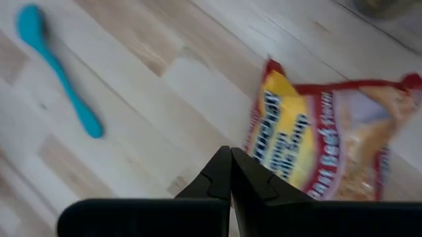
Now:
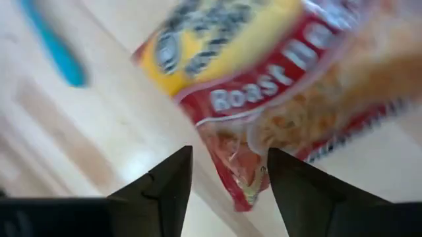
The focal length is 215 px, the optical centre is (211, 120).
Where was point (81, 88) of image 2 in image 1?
[99, 139]
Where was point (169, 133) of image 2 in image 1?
[166, 165]
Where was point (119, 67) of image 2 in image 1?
[131, 122]
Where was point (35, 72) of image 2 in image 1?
[60, 129]
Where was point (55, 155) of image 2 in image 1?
[65, 198]
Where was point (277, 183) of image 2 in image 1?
on the gripper
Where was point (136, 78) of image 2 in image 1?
[143, 128]
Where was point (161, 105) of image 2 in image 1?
[160, 145]
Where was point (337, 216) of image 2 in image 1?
on the gripper
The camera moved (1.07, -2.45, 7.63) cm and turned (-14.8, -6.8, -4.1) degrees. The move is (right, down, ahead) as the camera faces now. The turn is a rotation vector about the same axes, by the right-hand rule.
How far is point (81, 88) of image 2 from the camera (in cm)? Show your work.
Match in image 1: (99, 139)
Lens distortion: small
With the camera's turn undone = (99, 139) rotated by (14.8, 6.8, 4.1) degrees = (129, 77)
Parallax in x = 129 - 81 = 48 px
Pixels from centre = 129 - 211 = -82 px
Depth = (focal length * move right - pixels from centre * move ahead) / parallax = (215 * 1.07 - (-82) * 7.63) / 48 = (230.05 - (-625.66)) / 48 = 855.71 / 48 = 17.8 cm
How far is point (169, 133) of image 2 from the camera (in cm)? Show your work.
Match in image 1: (166, 165)
Lens distortion: small
With the camera's turn undone = (166, 165) rotated by (14.8, 6.8, 4.1) degrees = (192, 106)
Parallax in y = 106 - 133 = -27 px
Pixels from centre = 106 - 120 = -14 px
Depth = (focal length * move down - pixels from centre * move ahead) / parallax = (215 * (-2.45) - (-14) * 7.63) / (-27) = (-526.75 - (-106.82)) / (-27) = -419.93 / (-27) = 15.6 cm
